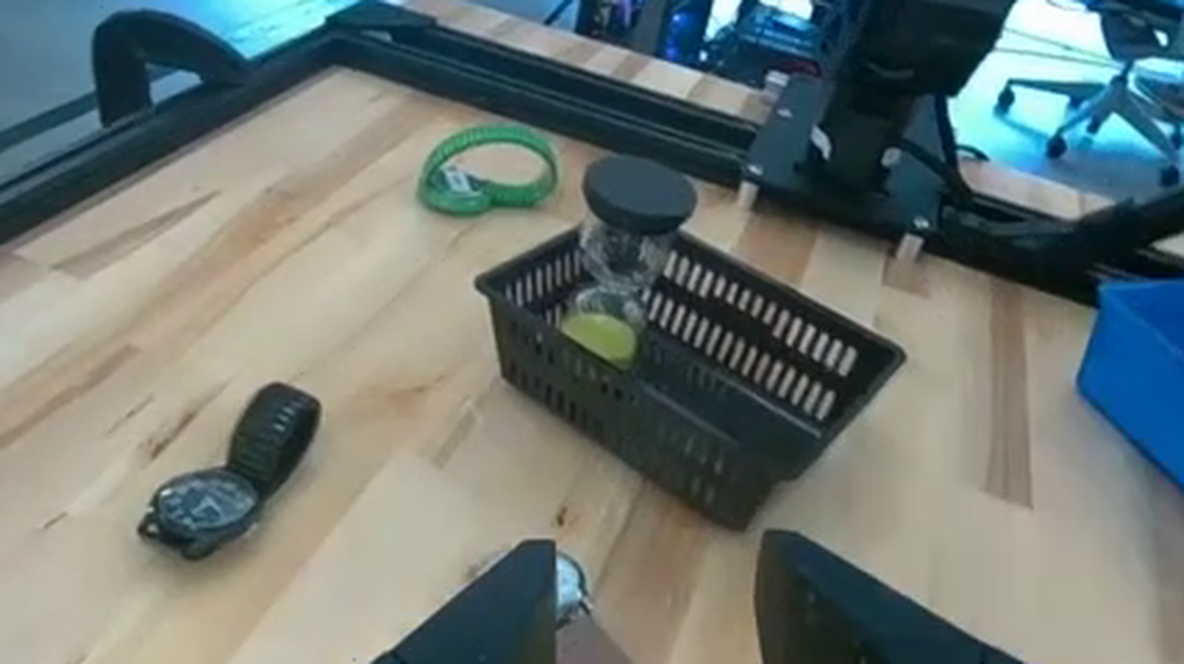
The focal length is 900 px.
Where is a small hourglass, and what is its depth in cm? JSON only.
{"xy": [637, 193], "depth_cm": 35.4}
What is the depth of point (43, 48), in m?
2.487
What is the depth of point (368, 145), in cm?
56.0
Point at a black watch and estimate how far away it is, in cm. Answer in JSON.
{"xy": [204, 507], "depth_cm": 31.1}
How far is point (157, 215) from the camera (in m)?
0.464
